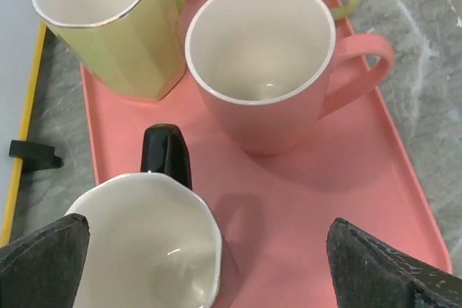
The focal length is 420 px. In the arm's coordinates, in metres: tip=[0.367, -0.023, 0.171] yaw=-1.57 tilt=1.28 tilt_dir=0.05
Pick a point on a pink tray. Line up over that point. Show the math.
Pink tray: at (279, 196)
Where the gripper would land: (223, 247)
Offset right in the image ≈ 0.023 m
Offset up in the image ≈ 0.060 m
Image right, in the arm's axes = (cos(yaw), sin(yaw)) = (cos(-1.57), sin(-1.57)) = (0.001, -1.000)
Image up, in the arm's axes = (-sin(yaw), cos(yaw)) = (1.000, 0.001)
Move = offset right × image right + offset up × image up = 0.023 × (0.001, -1.000) + 0.060 × (1.000, 0.001) = (0.060, -0.023) m
New position = tip + move = (0.367, -0.023) + (0.060, -0.023) = (0.427, -0.046) m
Distance to move = √(0.060² + (-0.023)²) = 0.064 m
Already lined up (within 0.02 m)? 0.064 ≥ 0.02, so no
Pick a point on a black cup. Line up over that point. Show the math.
Black cup: at (163, 142)
Where the gripper would land: (223, 247)
Offset right in the image ≈ -0.033 m
Offset up in the image ≈ 0.058 m
Image right, in the arm's axes = (cos(yaw), sin(yaw)) = (cos(-1.57), sin(-1.57)) = (0.001, -1.000)
Image up, in the arm's axes = (-sin(yaw), cos(yaw)) = (1.000, 0.001)
Move = offset right × image right + offset up × image up = -0.033 × (0.001, -1.000) + 0.058 × (1.000, 0.001) = (0.058, 0.033) m
New position = tip + move = (0.367, -0.023) + (0.058, 0.033) = (0.425, 0.010) m
Distance to move = √(0.058² + 0.033²) = 0.067 m
Already lined up (within 0.02 m)? 0.067 ≥ 0.02, so no
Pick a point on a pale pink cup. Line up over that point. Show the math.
Pale pink cup: at (264, 51)
Where the gripper would land: (223, 247)
Offset right in the image ≈ 0.019 m
Offset up in the image ≈ 0.144 m
Image right, in the arm's axes = (cos(yaw), sin(yaw)) = (cos(-1.57), sin(-1.57)) = (0.001, -1.000)
Image up, in the arm's axes = (-sin(yaw), cos(yaw)) = (1.000, 0.001)
Move = offset right × image right + offset up × image up = 0.019 × (0.001, -1.000) + 0.144 × (1.000, 0.001) = (0.144, -0.019) m
New position = tip + move = (0.367, -0.023) + (0.144, -0.019) = (0.511, -0.042) m
Distance to move = √(0.144² + (-0.019)²) = 0.145 m
Already lined up (within 0.02 m)? 0.145 ≥ 0.02, so no
